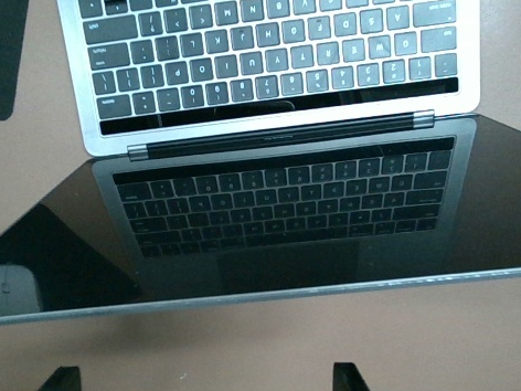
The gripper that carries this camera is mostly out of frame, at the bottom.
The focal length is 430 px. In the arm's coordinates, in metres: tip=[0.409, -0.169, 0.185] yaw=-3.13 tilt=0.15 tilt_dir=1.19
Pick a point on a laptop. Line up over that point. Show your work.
Laptop: pixel (222, 46)
Spot straight below the gripper: (236, 236)
Error right in the image ≈ -0.007 m
Error up in the image ≈ 0.146 m
Image right, in the arm's axes = (cos(yaw), sin(yaw)) = (cos(-3.13), sin(-3.13)) = (-1.000, -0.012)
Image up, in the arm's axes = (-sin(yaw), cos(yaw)) = (0.012, -1.000)
Move = error right × image right + error up × image up = -0.007 × (-1.000, -0.012) + 0.146 × (0.012, -1.000) = (0.009, -0.146) m
Goal = tip + move = (0.409, -0.169) + (0.009, -0.146) = (0.418, -0.315) m
Distance to move = √(0.009² + (-0.146)²) = 0.146 m
Already lined up (within 0.02 m)? 0.146 ≥ 0.02, so no
